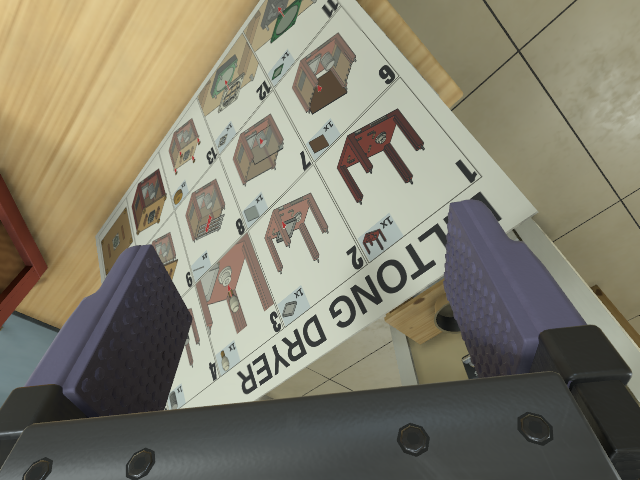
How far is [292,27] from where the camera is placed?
0.308 metres

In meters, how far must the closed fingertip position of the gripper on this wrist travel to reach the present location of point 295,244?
0.140

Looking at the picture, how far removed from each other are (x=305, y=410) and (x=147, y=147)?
43.9 centimetres

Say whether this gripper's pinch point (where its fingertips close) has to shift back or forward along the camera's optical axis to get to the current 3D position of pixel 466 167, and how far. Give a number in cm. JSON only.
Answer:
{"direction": "forward", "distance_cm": 6.9}

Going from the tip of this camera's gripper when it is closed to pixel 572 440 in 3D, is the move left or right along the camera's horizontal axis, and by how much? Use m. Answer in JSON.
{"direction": "right", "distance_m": 0.041}

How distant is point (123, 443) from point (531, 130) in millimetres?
1495

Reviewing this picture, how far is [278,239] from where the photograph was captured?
0.282 meters

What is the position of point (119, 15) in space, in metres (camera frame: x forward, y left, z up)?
(0.352, 0.187, 0.209)

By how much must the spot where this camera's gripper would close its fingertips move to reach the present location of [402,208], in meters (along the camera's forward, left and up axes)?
(0.090, -0.053, 0.028)

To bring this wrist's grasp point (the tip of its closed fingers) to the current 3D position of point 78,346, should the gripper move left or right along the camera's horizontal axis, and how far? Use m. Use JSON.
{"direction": "left", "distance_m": 0.053}

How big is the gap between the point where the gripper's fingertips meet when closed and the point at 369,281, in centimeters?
10.4

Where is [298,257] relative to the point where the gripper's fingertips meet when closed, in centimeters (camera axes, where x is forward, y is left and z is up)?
(13.6, 1.0, -0.3)

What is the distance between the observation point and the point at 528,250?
94 mm

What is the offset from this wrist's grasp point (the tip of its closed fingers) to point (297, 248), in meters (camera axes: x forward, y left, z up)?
(0.138, 0.011, 0.003)

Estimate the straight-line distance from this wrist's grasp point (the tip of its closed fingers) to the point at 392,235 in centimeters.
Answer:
10.3

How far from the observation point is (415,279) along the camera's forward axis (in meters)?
0.209

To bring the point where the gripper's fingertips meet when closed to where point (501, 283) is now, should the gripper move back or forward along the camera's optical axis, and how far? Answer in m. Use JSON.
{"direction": "back", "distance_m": 0.044}

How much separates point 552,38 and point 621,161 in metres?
0.570

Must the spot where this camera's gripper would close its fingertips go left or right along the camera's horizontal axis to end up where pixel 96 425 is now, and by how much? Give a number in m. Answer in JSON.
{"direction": "left", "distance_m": 0.035}

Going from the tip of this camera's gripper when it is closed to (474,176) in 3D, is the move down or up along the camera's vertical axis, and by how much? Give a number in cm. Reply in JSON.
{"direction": "up", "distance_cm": 4.2}
